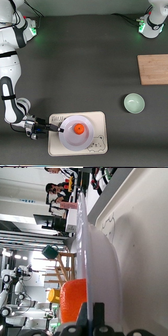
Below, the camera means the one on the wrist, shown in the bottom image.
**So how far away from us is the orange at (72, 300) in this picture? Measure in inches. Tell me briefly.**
In this image, the depth of the orange at (72, 300) is roughly 8.7 inches.

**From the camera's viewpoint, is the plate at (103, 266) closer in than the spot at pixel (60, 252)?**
yes

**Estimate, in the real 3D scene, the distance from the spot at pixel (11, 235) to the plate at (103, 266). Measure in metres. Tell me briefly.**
The distance separating the spot at pixel (11, 235) and the plate at (103, 266) is roughly 1.399 metres.

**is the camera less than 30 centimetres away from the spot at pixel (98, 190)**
no

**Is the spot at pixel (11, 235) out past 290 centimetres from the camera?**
no

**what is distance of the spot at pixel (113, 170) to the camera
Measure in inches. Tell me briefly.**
In camera coordinates, the spot at pixel (113, 170) has a depth of 15.0 inches.

